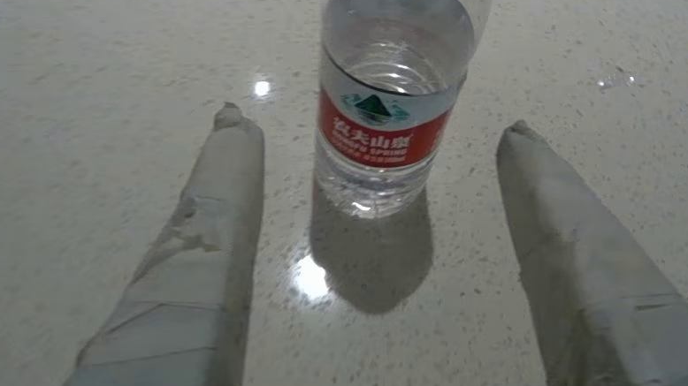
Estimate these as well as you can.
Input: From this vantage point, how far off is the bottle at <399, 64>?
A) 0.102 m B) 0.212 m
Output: B) 0.212 m
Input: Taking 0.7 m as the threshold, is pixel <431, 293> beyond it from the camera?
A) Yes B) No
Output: B) No
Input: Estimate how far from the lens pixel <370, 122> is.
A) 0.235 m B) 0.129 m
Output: A) 0.235 m
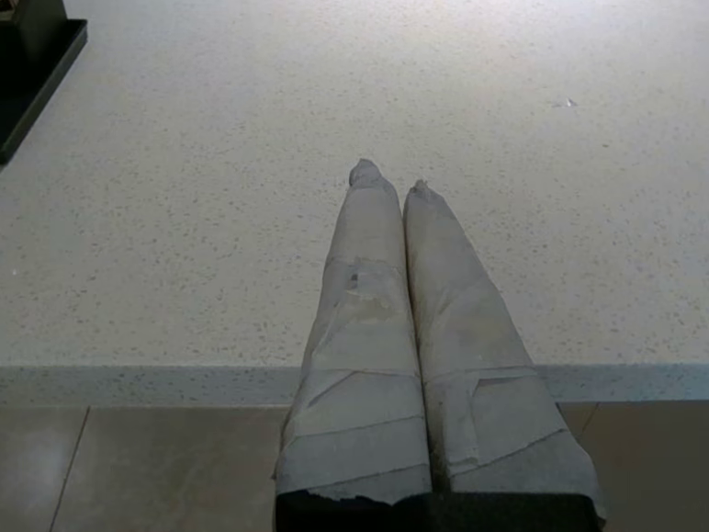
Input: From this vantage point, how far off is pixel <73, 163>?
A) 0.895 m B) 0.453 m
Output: B) 0.453 m
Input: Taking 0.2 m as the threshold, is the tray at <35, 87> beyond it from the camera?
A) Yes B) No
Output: A) Yes
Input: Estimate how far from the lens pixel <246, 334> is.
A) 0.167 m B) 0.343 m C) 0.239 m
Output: B) 0.343 m
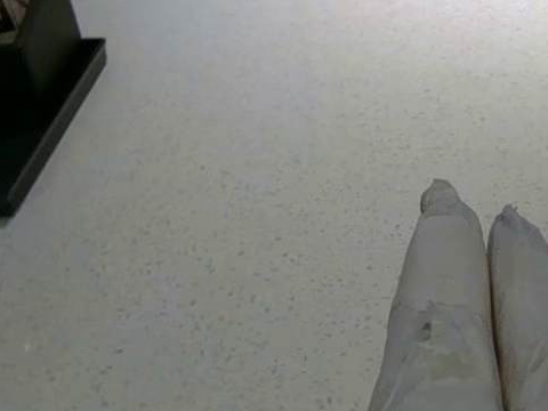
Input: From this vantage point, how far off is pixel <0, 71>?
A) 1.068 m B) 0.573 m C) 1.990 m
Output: B) 0.573 m
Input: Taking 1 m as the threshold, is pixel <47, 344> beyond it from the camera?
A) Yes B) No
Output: B) No
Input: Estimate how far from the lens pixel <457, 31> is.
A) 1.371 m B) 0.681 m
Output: B) 0.681 m
